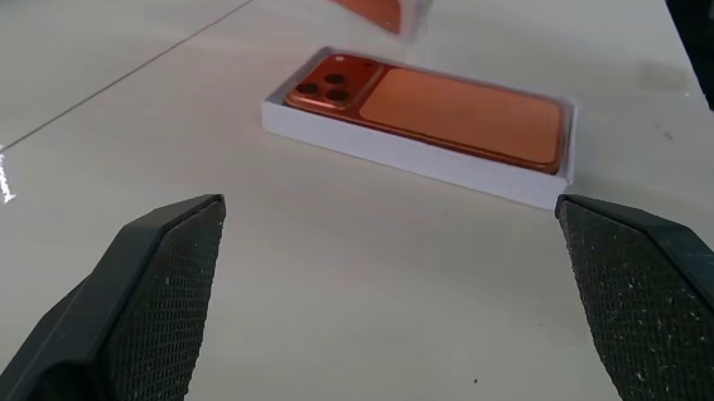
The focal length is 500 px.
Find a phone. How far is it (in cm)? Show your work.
Pixel: (490, 121)
Edges: (306, 77), (563, 139)
Span in the image = sqrt((563 - 306)^2 + (139 - 77)^2) = 264 px
Real span: about 15.5 cm
Distance = focal length * real span / span in the image = 500 * 15.5 / 264 = 29.4 cm
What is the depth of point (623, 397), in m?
0.079
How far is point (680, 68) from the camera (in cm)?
40.6
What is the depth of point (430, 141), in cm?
26.4
